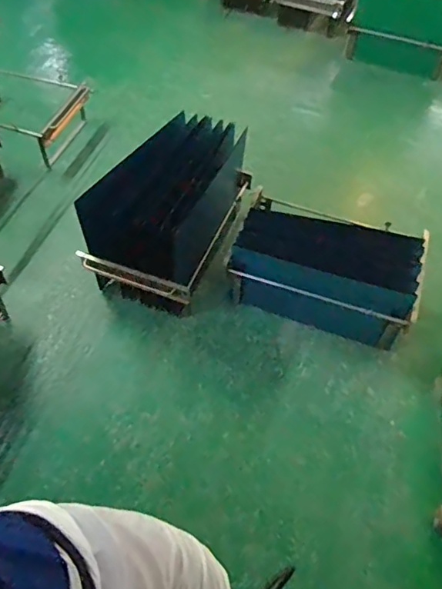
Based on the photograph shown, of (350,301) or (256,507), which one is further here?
(350,301)

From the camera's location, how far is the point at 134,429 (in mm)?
1654

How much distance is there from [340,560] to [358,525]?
4.73 inches

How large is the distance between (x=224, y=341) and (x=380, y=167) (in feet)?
4.891

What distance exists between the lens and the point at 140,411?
1682 mm

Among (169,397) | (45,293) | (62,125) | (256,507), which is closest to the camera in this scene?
(256,507)

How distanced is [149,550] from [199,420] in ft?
4.282

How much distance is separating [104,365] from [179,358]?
0.272 metres

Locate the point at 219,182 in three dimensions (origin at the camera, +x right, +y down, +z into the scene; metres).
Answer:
(-0.007, -0.416, 1.849)

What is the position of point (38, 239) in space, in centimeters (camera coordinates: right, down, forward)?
(-79.5, -24.1, 216.7)

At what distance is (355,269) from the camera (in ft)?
5.912

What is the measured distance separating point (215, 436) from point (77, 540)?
1374 mm

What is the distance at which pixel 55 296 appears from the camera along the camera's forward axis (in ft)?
6.597

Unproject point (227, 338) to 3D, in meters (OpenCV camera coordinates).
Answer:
(0.024, 0.165, 1.871)

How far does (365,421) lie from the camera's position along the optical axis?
5.696 ft

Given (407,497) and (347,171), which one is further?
(347,171)

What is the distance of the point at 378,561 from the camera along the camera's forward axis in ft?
4.873

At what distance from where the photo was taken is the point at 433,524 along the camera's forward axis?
4.962 ft

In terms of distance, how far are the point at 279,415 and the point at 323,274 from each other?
534 mm

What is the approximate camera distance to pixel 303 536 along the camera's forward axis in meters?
1.532

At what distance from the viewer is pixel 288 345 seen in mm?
1873

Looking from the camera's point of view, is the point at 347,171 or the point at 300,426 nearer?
the point at 300,426

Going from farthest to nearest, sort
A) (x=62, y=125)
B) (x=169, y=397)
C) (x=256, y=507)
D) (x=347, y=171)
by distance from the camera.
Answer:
(x=347, y=171) > (x=62, y=125) > (x=169, y=397) > (x=256, y=507)
